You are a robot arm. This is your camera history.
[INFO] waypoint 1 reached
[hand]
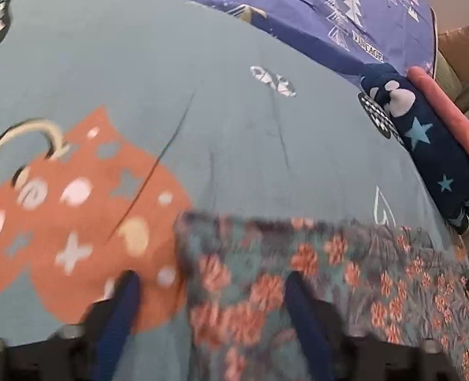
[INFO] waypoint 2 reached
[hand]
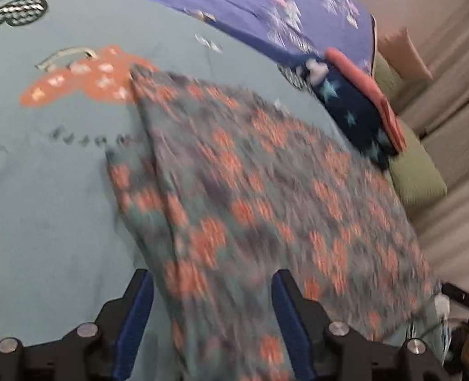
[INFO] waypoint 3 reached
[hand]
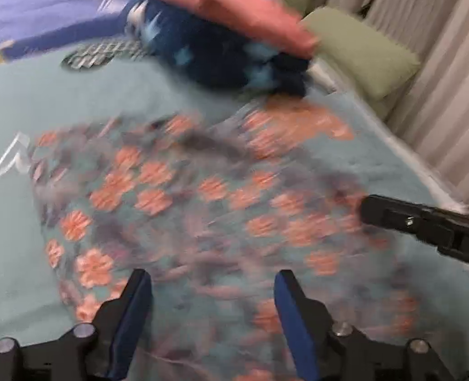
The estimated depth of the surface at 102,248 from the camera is 13.7 cm.
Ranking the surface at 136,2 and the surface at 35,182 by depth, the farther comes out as the surface at 136,2.
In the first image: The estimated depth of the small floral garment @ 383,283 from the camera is 17.2 cm.
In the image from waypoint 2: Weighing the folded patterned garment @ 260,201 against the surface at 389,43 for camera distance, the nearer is the folded patterned garment @ 260,201.
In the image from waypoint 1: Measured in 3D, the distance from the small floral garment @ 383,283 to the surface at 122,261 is 17.1 cm.
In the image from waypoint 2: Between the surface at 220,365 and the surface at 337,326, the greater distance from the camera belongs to the surface at 220,365.
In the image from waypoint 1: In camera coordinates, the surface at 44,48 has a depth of 18.3 cm.
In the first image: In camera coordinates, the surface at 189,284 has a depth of 11.6 cm.
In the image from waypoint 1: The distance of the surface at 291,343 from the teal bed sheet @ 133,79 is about 19.3 cm.
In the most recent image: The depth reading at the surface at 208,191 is 19.2 cm.
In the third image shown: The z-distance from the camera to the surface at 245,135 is 25.3 cm.
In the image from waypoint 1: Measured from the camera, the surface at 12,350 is 5.5 cm away.
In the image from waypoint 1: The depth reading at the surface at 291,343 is 10.7 cm.
